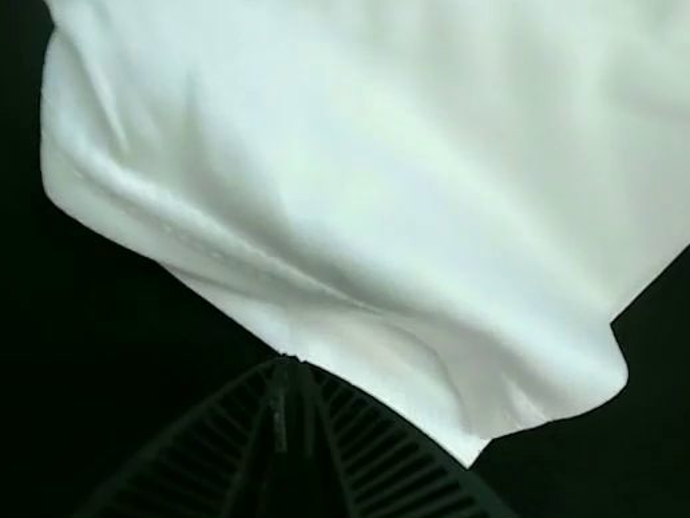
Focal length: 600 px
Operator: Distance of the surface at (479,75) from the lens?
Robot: 13.4 cm.
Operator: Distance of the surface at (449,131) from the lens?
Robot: 13.8 cm.
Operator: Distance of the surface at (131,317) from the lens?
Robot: 13.7 cm.
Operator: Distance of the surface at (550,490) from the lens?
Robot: 15.1 cm.
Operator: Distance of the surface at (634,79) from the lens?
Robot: 12.9 cm.
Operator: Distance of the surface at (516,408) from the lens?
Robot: 14.3 cm.
